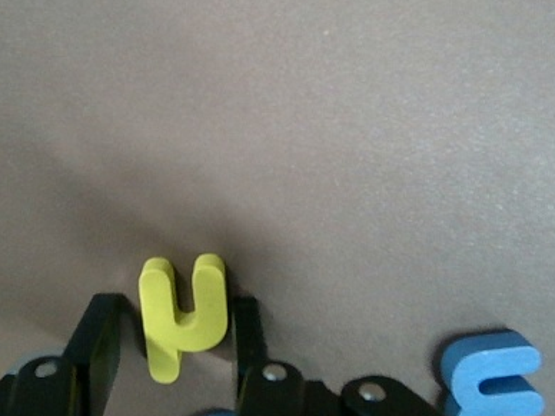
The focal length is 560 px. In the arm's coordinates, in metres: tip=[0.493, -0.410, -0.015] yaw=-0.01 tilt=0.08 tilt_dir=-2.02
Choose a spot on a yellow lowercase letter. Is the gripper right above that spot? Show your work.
Yellow lowercase letter: pixel (180, 318)
Spot straight below the gripper: (174, 344)
Offset right in the picture: about 0.004 m
Offset up in the picture: about 0.015 m
Picture right, in the arm's axes = (cos(yaw), sin(yaw)) = (cos(-0.01), sin(-0.01)) = (1.000, -0.010)
Picture up, in the arm's axes = (-sin(yaw), cos(yaw)) = (0.010, 1.000)
Move = offset right * picture right + offset up * picture up = 0.004 * (1.000, -0.010) + 0.015 * (0.010, 1.000) = (0.004, 0.015) m
Target = tip + move = (0.493, -0.410) + (0.004, 0.015) = (0.497, -0.395) m
Length of the move = sqrt(0.004^2 + 0.015^2) = 0.016 m
Lined up (within 0.02 m)? 0.016 < 0.02, so yes
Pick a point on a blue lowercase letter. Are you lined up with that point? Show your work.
Blue lowercase letter: pixel (491, 398)
Spot straight below the gripper: (174, 344)
Offset right in the picture: about 0.087 m
Offset up in the picture: about -0.008 m
Picture right, in the arm's axes = (cos(yaw), sin(yaw)) = (cos(-0.01), sin(-0.01)) = (1.000, -0.010)
Picture up, in the arm's axes = (-sin(yaw), cos(yaw)) = (0.010, 1.000)
Move = offset right * picture right + offset up * picture up = 0.087 * (1.000, -0.010) + (-0.008) * (0.010, 1.000) = (0.087, -0.009) m
Target = tip + move = (0.493, -0.410) + (0.087, -0.009) = (0.580, -0.419) m
Length of the move = sqrt(0.087^2 + (-0.009)^2) = 0.087 m
Lined up (within 0.02 m)? 0.087 >= 0.02, so no
